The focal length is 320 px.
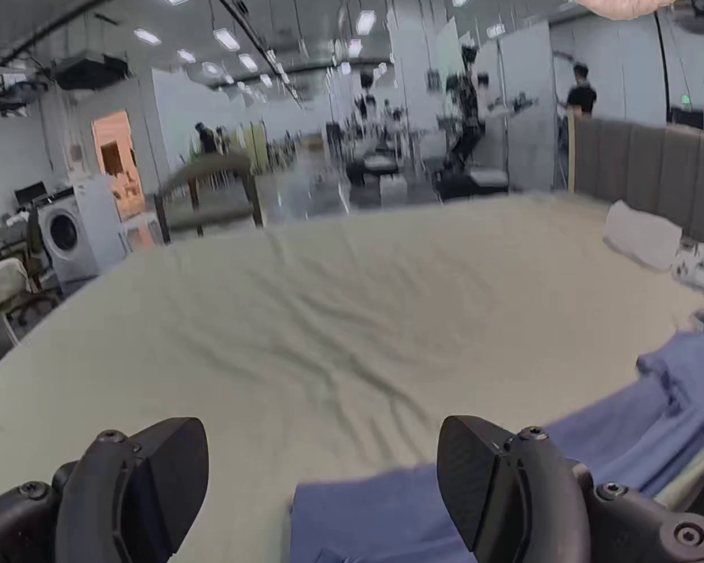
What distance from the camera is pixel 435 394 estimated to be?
0.37m

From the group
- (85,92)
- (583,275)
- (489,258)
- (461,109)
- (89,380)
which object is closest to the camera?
(89,380)

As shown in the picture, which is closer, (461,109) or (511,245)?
(511,245)

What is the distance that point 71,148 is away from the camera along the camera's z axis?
5.11 metres

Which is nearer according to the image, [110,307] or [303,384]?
[303,384]

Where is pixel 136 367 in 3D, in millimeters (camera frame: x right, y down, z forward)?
(-356, 147, 444)

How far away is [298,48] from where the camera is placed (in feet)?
21.05

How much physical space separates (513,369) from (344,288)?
354 mm

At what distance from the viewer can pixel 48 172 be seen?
16.026ft

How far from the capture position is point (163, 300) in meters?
0.66

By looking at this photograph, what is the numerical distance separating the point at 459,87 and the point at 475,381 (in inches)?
115.40

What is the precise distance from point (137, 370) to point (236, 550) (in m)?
0.35

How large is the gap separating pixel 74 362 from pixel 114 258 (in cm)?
260.1

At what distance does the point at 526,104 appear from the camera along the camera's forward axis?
2.35 metres

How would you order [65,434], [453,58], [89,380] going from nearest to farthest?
1. [65,434]
2. [89,380]
3. [453,58]

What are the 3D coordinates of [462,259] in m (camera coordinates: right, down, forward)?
(0.254, -0.048, 0.711)

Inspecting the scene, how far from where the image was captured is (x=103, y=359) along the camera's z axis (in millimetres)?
464

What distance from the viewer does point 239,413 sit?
0.36 m

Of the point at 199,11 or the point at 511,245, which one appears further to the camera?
the point at 199,11

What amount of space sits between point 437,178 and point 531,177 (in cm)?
114.7

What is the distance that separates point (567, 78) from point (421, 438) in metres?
5.21

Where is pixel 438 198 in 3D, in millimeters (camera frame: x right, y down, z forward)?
(915, -868, 3242)

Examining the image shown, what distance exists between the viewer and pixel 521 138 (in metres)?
3.00
